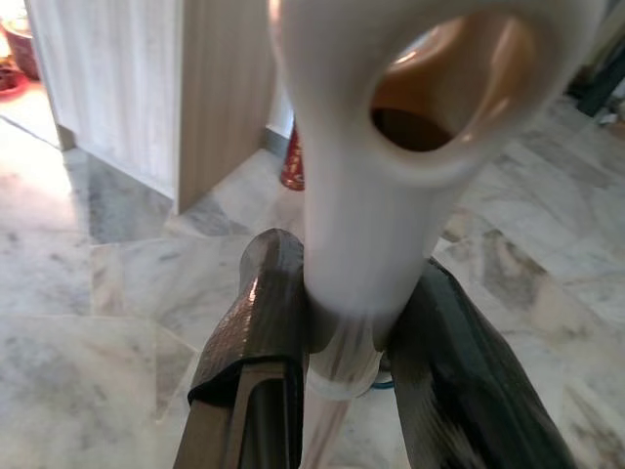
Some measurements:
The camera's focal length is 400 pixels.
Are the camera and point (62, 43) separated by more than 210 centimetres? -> no
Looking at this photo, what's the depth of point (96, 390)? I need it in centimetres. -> 78.4 centimetres
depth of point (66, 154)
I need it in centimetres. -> 115.4 centimetres
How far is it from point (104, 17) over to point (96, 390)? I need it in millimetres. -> 756 millimetres
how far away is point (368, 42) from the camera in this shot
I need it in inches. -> 2.0 inches
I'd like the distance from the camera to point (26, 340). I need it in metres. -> 0.810 metres
